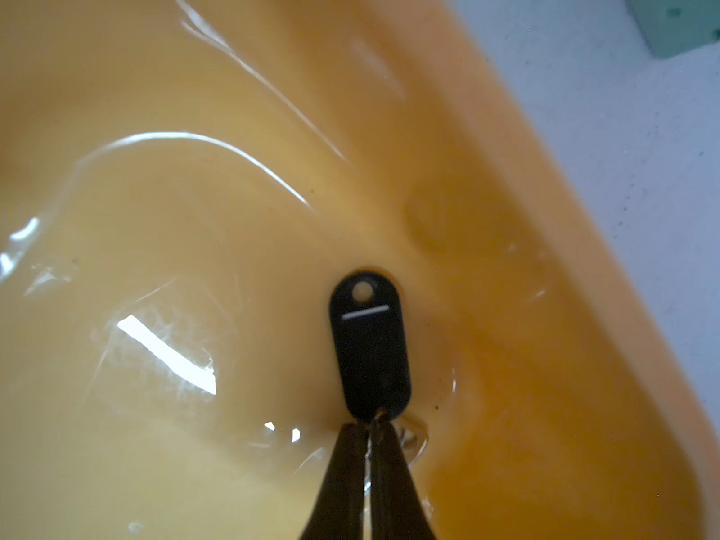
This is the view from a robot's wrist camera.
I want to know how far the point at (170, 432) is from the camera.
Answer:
9.0 centimetres.
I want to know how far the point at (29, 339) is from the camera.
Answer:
7.5 centimetres.
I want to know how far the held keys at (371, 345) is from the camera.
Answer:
9.7 centimetres.
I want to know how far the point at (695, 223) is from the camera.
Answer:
11.5 centimetres.
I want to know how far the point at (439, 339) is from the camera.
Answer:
10.2 centimetres.
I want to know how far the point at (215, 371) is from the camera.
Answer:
9.0 centimetres.
